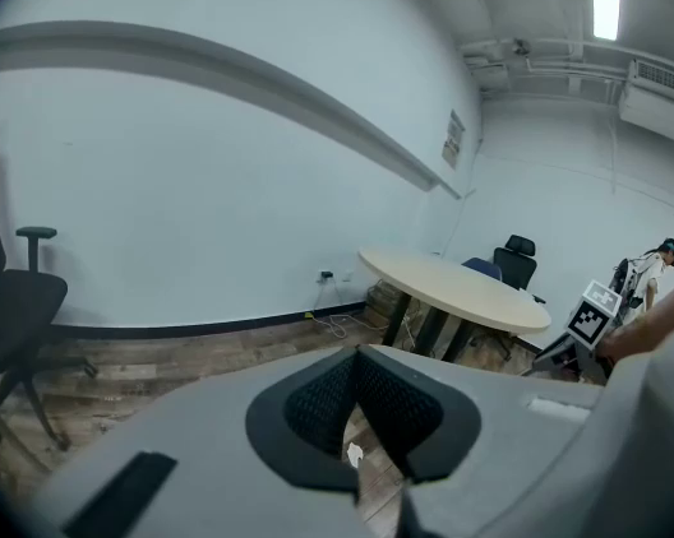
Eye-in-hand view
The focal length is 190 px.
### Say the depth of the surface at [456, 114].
~4.7 ft.

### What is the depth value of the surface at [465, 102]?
~4.7 ft.

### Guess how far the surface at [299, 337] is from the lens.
~4.4 ft.

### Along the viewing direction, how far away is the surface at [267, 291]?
~4.1 ft.

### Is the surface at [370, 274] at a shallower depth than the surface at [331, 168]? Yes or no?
No.

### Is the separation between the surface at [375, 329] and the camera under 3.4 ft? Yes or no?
No.

